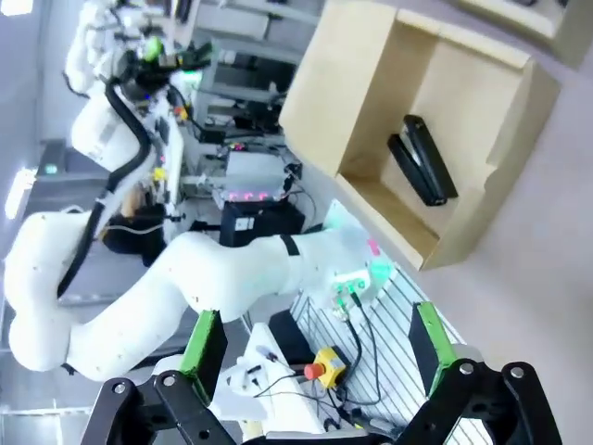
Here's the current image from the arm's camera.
(1) How far is the spot at pixel 241,121 from where the picture was taken? Report lengths in millimetres.
Solution: The spot at pixel 241,121 sits about 2262 mm away.
(2) Depth-wise, which is further back, the spot at pixel 466,364 or the spot at pixel 325,17?
Solution: The spot at pixel 325,17 is farther.
(3) Give the depth of the spot at pixel 529,414 relative to the camera. Report lengths in millimetres.
Solution: About 68 mm.
(4) Depth-wise, the spot at pixel 212,85 or the spot at pixel 286,173: which comes first?
Solution: The spot at pixel 212,85.
(5) Estimate the distance from the camera to the spot at pixel 321,364. Report lengths in millimetres.
Solution: The depth is 783 mm.
(6) Give the 3D distance separating the spot at pixel 212,85 and the spot at pixel 241,121. Report lengths in millimetres.
Solution: Best guess: 438 mm.
